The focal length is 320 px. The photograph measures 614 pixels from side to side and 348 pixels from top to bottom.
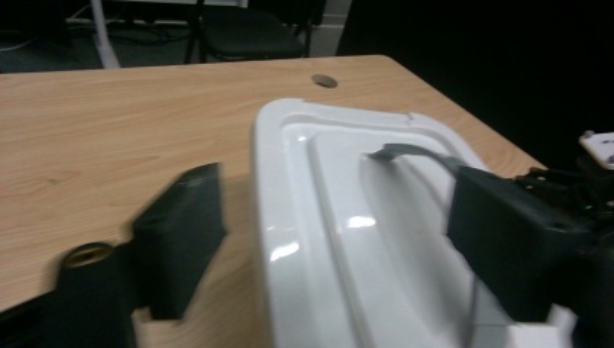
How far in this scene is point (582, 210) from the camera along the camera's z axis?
0.943ft

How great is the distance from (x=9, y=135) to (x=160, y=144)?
5.51 inches

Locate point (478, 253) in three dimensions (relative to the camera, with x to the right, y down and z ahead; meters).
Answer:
(0.045, 0.020, 0.081)

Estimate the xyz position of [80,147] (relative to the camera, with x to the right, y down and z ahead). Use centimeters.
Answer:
(-23.7, -2.8, 32.6)

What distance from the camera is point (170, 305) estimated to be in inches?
2.57

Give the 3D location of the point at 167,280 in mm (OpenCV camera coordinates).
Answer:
(-29, 22, 64)

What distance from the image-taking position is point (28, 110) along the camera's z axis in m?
0.346

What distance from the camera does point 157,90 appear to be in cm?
43.0

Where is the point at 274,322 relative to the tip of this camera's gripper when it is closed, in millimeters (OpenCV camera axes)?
(-22, 48, 4)

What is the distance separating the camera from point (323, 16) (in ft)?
8.391

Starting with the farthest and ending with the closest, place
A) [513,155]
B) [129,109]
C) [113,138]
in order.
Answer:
[513,155]
[129,109]
[113,138]

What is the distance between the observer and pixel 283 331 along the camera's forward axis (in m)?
0.116

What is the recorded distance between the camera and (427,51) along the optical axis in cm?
109.2

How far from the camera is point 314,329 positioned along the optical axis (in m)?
0.121

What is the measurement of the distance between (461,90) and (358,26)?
24.88 inches

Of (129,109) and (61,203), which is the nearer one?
(61,203)

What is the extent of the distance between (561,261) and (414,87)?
24.85 inches

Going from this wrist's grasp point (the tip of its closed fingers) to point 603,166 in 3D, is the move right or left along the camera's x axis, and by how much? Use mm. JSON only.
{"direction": "right", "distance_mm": 234}

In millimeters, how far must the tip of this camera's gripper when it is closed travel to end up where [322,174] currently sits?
71

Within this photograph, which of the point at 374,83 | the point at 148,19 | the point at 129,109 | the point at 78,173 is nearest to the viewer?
the point at 78,173

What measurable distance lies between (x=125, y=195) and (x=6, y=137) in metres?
0.143

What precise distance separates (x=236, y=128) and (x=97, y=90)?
18.3 centimetres

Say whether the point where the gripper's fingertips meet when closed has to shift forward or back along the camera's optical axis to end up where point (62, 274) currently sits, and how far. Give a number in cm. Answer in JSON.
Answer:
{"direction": "back", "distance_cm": 5.8}

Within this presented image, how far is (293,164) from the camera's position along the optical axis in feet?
0.619

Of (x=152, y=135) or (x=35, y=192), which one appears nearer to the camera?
(x=35, y=192)

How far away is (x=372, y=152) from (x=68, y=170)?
0.290 meters

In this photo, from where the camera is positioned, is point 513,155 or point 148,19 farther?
point 148,19
